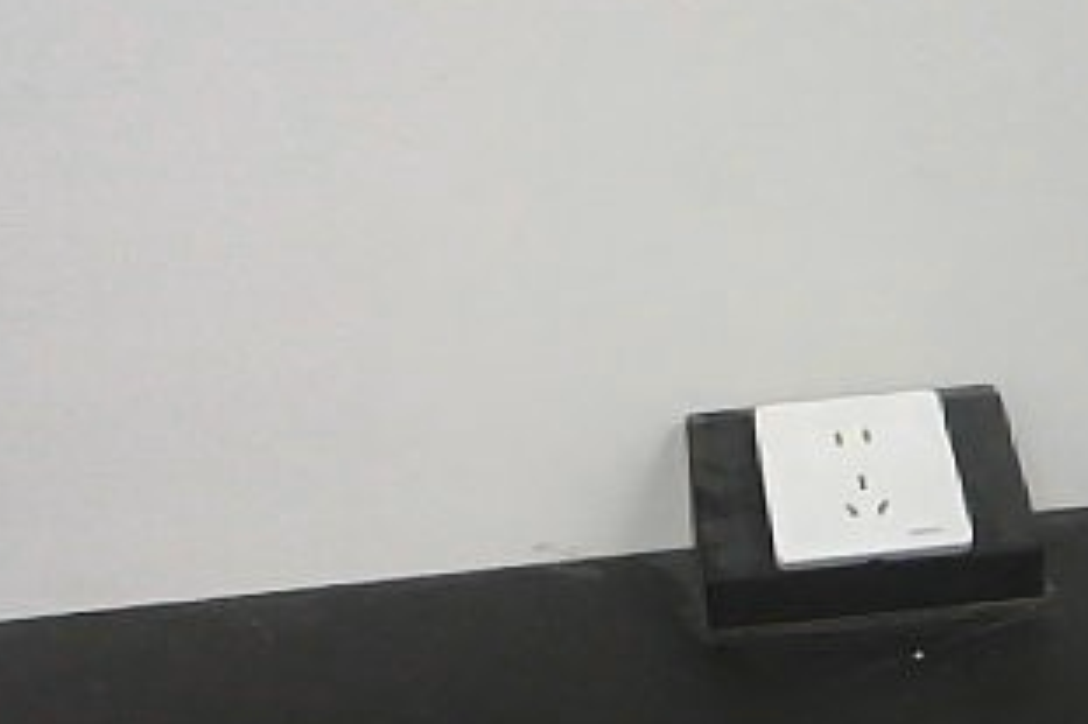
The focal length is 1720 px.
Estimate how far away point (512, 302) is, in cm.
77.6
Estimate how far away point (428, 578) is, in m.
0.814
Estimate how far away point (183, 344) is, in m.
0.772
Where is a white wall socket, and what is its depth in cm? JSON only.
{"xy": [855, 470], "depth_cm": 75.9}
